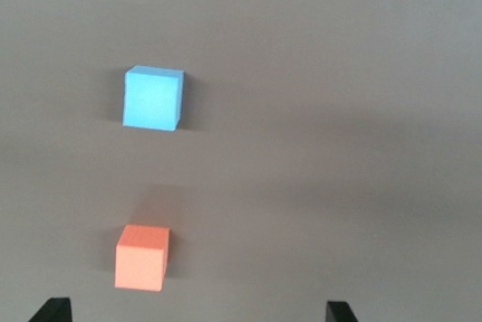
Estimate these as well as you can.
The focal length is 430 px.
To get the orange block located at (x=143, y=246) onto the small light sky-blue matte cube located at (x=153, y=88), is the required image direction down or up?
up
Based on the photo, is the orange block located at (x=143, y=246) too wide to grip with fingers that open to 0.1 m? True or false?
false
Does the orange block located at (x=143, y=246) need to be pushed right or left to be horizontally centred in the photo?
right
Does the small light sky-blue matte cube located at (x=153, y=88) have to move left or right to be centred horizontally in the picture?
right
